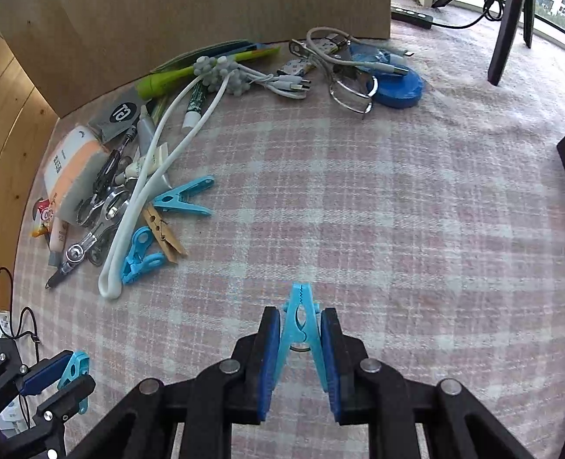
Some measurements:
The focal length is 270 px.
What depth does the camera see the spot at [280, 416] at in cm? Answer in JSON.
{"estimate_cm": 14.9}
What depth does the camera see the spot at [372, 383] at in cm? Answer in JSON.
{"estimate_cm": 6.7}
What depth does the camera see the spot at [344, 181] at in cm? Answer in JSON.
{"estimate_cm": 18.4}
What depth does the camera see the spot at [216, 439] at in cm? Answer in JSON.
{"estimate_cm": 4.9}
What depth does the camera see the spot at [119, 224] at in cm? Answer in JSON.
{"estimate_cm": 20.4}
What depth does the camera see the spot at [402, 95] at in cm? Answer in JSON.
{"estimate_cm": 18.0}
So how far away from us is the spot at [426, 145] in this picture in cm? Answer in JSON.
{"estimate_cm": 17.8}
